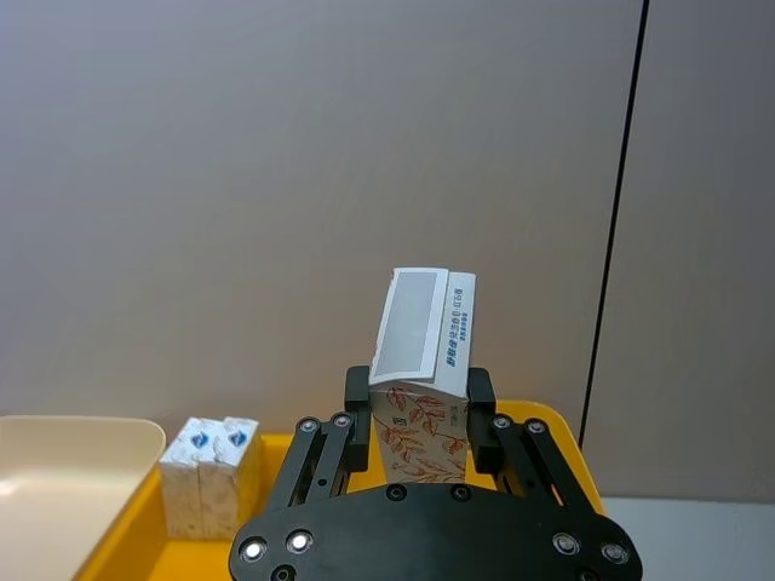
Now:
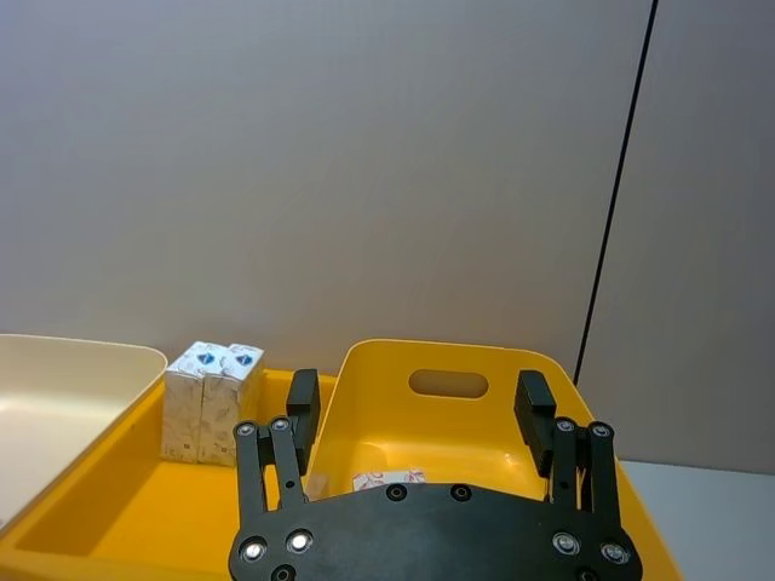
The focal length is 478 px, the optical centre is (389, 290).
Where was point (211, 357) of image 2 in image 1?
[205, 438]
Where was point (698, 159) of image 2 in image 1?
[702, 198]
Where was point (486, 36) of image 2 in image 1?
[454, 89]
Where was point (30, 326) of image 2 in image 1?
[30, 406]
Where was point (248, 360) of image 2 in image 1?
[242, 438]
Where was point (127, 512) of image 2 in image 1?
out of view
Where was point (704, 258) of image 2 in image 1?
[715, 299]
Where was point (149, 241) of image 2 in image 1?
[131, 321]
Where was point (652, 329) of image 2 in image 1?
[661, 373]
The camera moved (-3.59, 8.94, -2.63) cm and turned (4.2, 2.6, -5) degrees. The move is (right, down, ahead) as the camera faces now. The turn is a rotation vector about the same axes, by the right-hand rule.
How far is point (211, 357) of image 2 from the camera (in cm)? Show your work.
Match in image 1: (205, 438)
Lens distortion: small
With the camera's turn undone = (205, 438) rotated by (-4.2, -2.6, 5) degrees = (160, 462)
Shift in y = 462 - 357 = 105 px
Pixels from centre = 462 - 290 = 172 px
Depth = (focal length * move down - pixels from centre * move ahead) / shift = (478 * 8.94 - 172 * (-2.63)) / 105 = (4273.32 - (-452.36)) / 105 = 4725.68 / 105 = 45.0 cm
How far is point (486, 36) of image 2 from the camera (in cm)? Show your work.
Match in image 1: (454, 89)
Lens distortion: small
With the camera's turn undone = (454, 89) rotated by (-4.2, -2.6, 5) degrees = (446, 135)
Shift in y = 135 - 36 = 99 px
Pixels from centre = 135 - 290 = -155 px
Depth = (focal length * move down - pixels from centre * move ahead) / shift = (478 * 8.94 - (-155) * (-2.63)) / 99 = (4273.32 - 407.65) / 99 = 3865.67 / 99 = 39.0 cm
